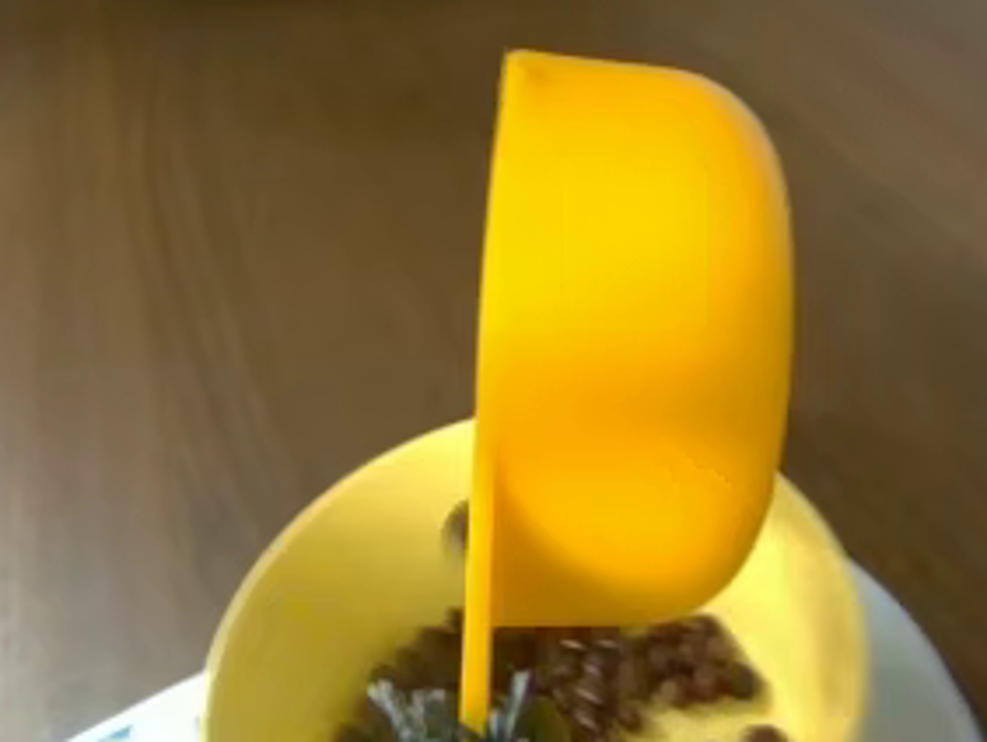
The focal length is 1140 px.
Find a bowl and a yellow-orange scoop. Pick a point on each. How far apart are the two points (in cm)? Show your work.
Bowl: pixel (355, 579), depth ≈ 24.3 cm
Yellow-orange scoop: pixel (635, 316), depth ≈ 10.1 cm
Difference across the image ≈ 6.8 cm
Depth difference = 24.3 − 10.1 = 14.2 cm
Distance = √(difference across the image² + depth difference²) = √(6.8² + 14.2²) = 15.7 cm
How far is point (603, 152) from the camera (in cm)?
10.6
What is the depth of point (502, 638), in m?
0.25
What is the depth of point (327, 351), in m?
0.42
